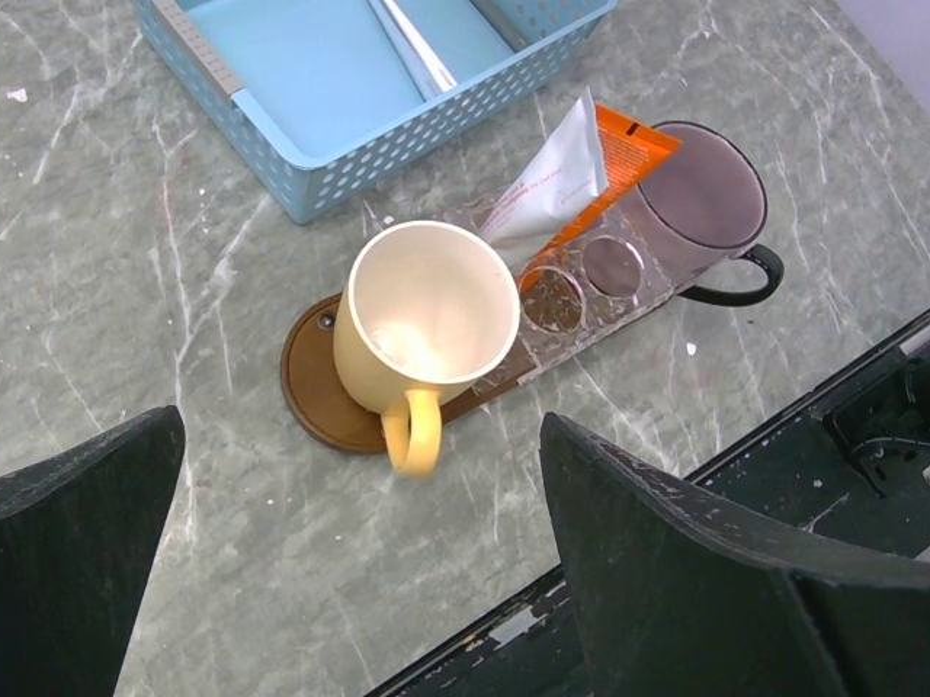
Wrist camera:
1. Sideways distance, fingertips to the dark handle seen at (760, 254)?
right 22.6 centimetres
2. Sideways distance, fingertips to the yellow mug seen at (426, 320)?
right 2.8 centimetres
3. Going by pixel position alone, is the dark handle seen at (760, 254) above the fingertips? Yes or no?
yes
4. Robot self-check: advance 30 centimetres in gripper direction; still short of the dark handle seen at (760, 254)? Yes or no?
no
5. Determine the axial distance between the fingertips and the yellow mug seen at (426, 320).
about 16.2 centimetres
